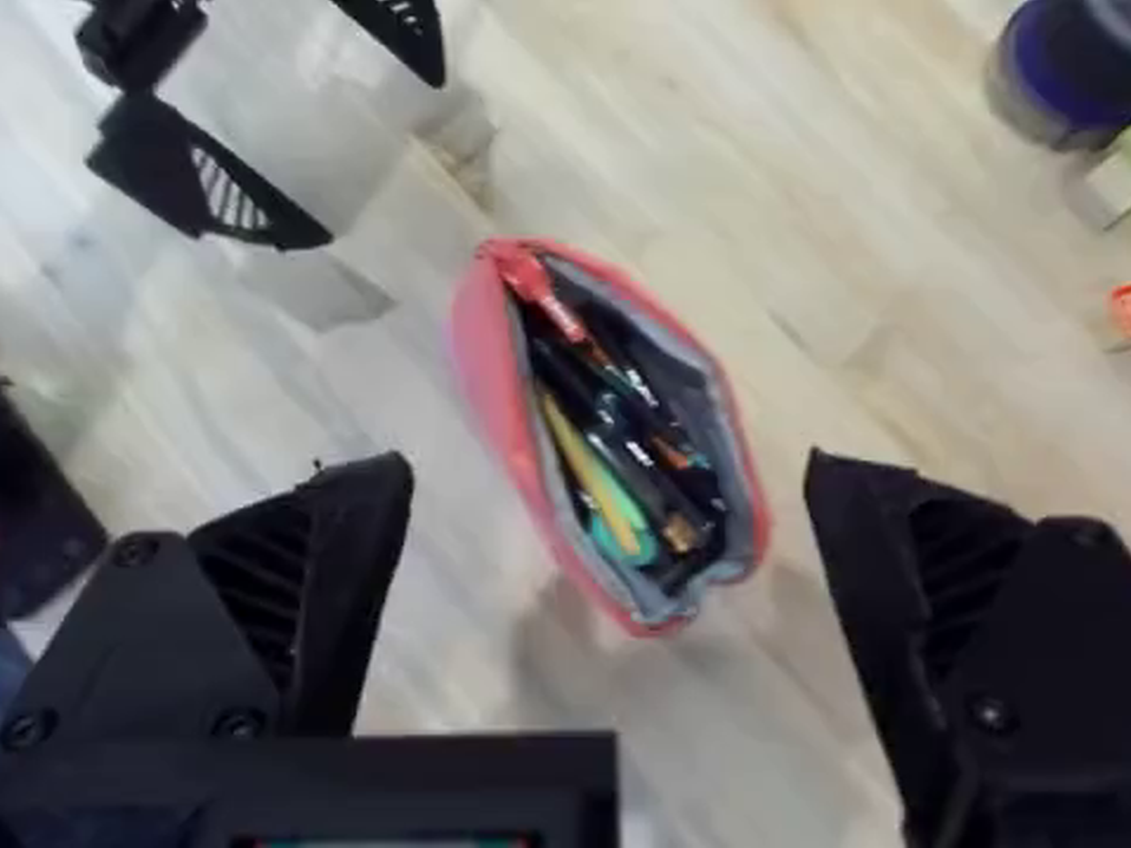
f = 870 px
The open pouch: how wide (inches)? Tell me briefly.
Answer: 4.3in wide.
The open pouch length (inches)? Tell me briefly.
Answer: Approximately 8.2in.
